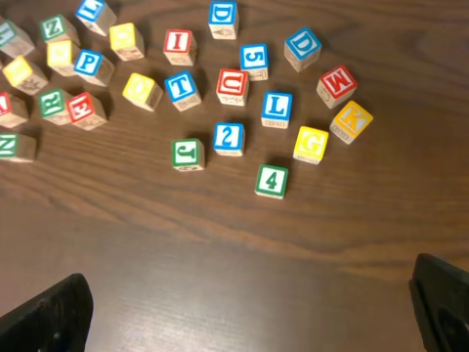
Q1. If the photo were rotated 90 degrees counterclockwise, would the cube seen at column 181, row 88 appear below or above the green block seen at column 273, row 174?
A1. Below

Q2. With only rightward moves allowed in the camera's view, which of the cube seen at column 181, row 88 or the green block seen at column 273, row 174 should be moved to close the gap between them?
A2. The cube

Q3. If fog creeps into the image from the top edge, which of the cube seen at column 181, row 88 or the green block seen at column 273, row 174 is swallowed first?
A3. The cube

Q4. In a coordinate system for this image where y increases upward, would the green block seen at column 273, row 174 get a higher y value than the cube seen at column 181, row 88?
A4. No

